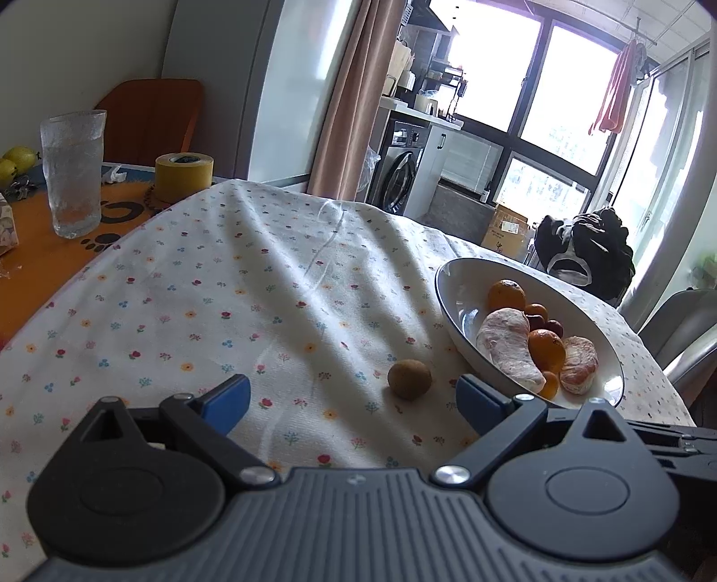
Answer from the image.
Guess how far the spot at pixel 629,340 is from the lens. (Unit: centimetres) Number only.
37.9
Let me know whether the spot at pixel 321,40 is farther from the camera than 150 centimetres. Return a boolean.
False
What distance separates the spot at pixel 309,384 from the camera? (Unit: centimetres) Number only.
19.5
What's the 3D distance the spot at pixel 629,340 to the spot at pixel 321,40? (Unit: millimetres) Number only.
1082
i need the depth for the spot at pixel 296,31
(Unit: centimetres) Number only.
68.7
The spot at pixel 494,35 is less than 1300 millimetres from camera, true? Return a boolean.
False
